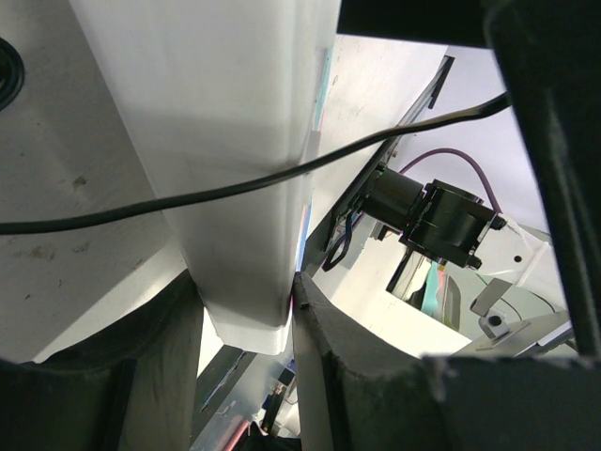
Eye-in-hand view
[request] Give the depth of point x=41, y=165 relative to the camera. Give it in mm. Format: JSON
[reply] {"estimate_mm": 86}
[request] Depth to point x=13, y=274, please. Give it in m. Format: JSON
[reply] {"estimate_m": 0.093}
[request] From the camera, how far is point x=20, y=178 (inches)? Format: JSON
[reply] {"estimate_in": 3.2}
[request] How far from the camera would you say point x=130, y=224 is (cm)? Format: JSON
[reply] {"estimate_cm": 12.6}
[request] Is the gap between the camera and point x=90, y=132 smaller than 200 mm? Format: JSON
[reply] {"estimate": true}
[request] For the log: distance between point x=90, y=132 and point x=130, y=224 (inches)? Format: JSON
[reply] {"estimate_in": 1.5}
